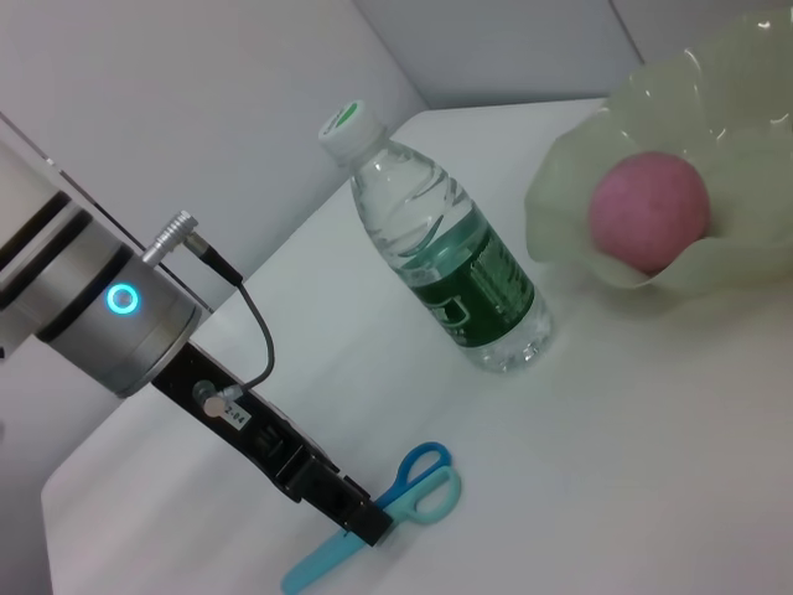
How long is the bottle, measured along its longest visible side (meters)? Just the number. 0.180
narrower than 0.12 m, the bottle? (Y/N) Y
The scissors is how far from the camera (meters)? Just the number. 0.417
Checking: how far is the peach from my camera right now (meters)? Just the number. 0.398
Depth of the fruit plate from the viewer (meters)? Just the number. 0.476
